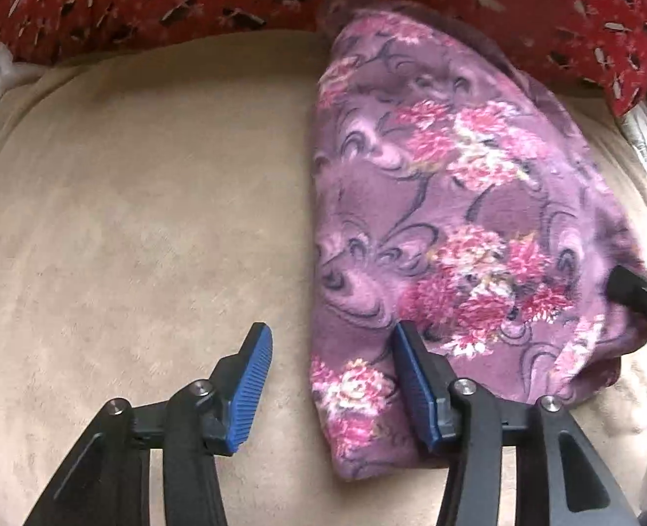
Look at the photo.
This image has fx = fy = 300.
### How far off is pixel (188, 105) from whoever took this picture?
21.6 centimetres

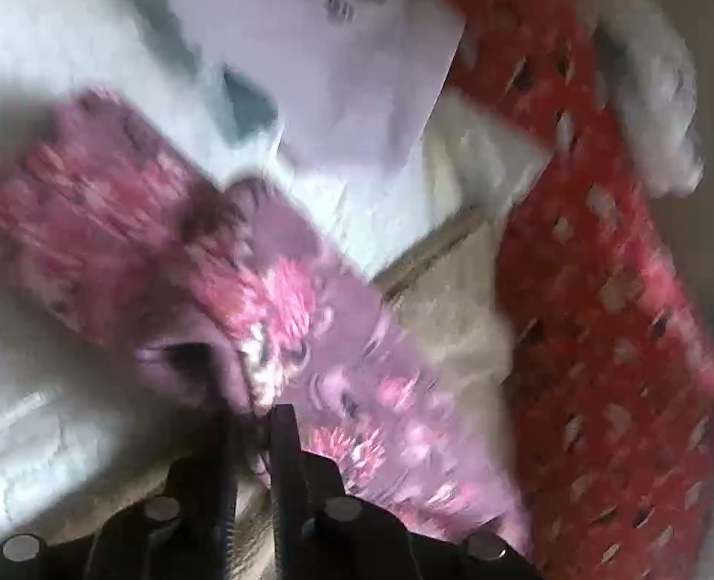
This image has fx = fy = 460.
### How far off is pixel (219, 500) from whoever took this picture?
7.9 centimetres

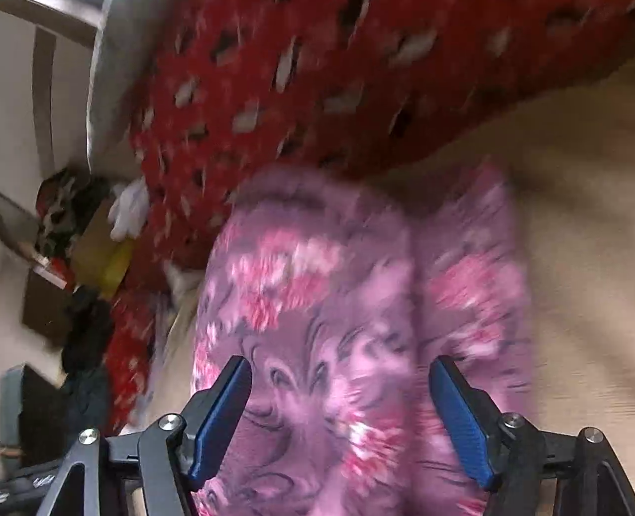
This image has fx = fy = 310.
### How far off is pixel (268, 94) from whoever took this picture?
26.7 centimetres

